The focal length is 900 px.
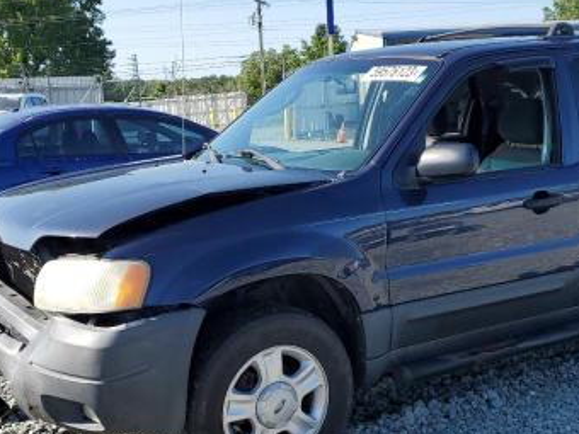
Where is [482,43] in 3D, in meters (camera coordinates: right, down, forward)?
(1.02, -0.91, 4.79)

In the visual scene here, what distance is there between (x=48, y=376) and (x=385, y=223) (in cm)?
157

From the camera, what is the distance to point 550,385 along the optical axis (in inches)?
195

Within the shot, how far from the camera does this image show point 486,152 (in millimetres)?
4710

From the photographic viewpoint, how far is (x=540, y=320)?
182 inches

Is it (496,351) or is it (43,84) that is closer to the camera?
(496,351)

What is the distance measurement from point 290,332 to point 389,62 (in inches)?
69.4

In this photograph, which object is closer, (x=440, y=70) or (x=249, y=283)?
(x=249, y=283)

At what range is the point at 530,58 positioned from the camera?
4.77 meters

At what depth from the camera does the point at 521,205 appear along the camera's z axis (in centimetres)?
447

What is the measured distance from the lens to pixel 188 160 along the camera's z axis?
16.4ft

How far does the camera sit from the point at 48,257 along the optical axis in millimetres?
3829

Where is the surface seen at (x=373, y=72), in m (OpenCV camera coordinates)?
(0.44, -0.75, 4.77)

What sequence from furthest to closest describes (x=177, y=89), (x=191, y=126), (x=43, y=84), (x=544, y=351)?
(x=177, y=89) → (x=43, y=84) → (x=191, y=126) → (x=544, y=351)

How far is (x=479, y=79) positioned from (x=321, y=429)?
80.7 inches

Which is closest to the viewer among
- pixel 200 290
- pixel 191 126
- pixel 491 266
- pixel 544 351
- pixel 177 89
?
pixel 200 290

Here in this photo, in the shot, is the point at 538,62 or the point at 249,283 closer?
the point at 249,283

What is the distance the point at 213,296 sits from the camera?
3.57 meters

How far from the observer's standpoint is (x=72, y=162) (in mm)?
9218

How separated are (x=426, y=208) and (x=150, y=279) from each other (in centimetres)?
139

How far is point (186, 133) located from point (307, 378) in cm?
628

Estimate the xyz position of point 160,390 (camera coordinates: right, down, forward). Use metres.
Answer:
(-0.49, 0.66, 3.44)

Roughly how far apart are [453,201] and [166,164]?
1600 millimetres
